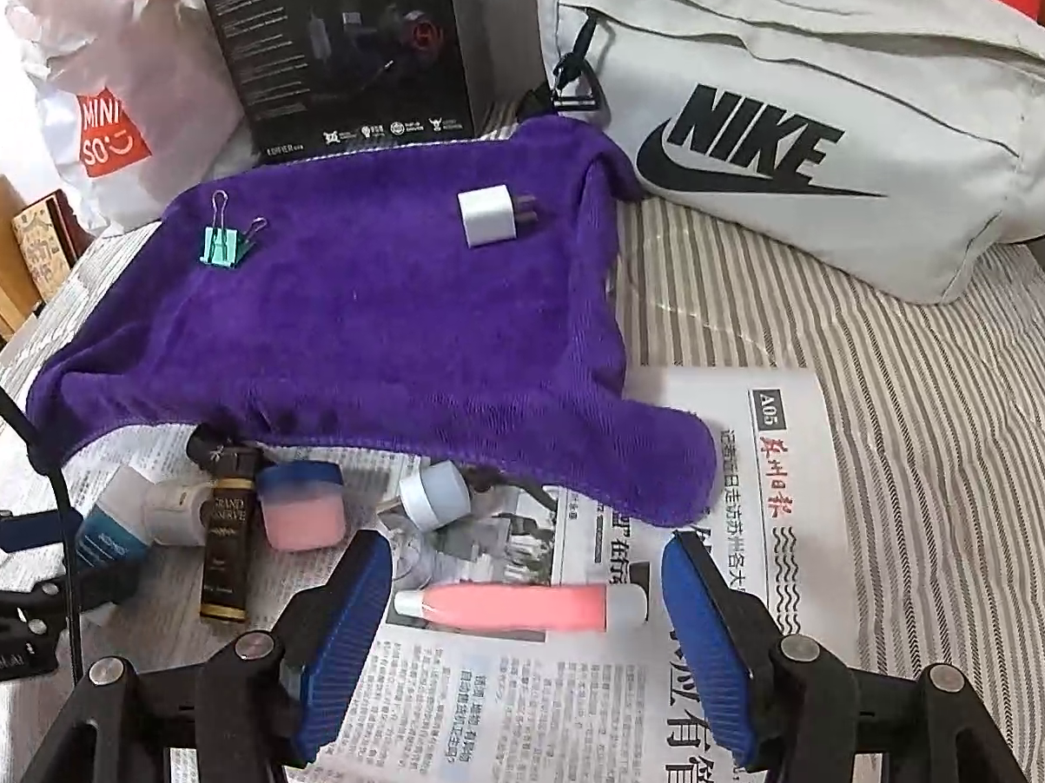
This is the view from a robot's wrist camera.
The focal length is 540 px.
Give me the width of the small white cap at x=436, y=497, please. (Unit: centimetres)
About 2.5 centimetres.
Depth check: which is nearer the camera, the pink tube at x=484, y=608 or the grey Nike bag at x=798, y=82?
Pretty sure it's the pink tube.
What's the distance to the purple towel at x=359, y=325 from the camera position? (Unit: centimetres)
27.4 centimetres from the camera.
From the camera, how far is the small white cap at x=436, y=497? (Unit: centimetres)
It's roughly 19.3 centimetres from the lens.
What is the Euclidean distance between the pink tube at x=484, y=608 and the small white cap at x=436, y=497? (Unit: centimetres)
I'd say 4.4 centimetres.
